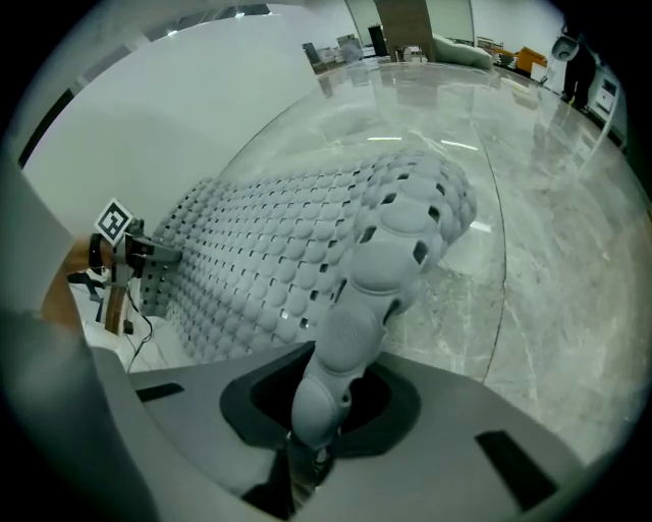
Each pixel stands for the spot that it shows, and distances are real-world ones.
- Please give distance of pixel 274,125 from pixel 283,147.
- 30.4 centimetres
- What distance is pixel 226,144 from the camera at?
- 41.9 centimetres
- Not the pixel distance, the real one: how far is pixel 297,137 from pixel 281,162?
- 11.3 centimetres
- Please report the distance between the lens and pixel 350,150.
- 21.5 centimetres
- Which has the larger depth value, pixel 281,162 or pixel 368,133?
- Pixel 281,162
